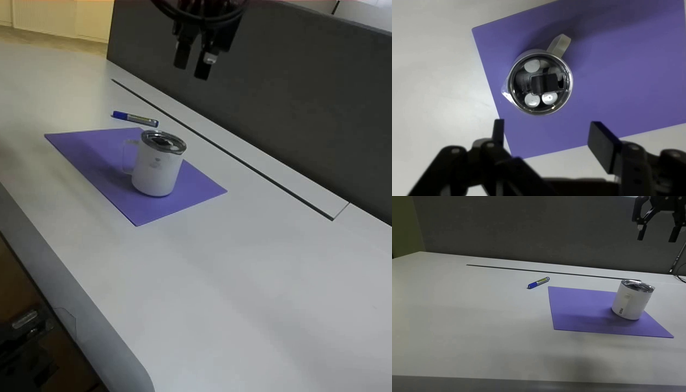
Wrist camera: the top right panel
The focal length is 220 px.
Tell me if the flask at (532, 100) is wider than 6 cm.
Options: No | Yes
Yes
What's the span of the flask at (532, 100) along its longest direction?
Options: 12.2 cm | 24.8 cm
12.2 cm
